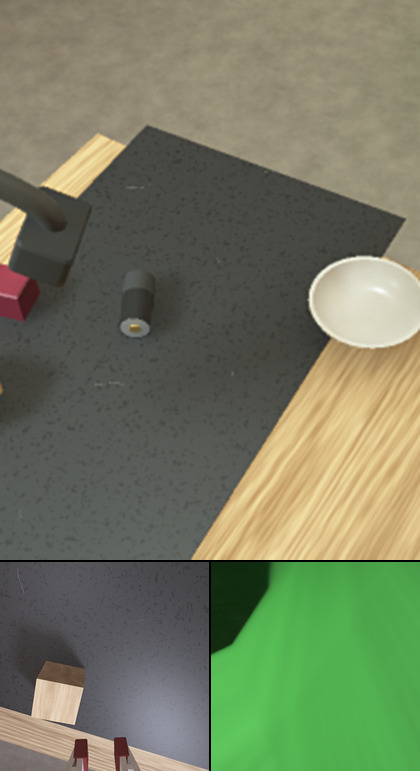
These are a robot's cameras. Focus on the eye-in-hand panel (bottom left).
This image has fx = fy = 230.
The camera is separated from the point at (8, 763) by 145.4cm.
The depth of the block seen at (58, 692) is 20.9cm.
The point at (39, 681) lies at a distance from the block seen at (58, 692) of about 2.0cm.
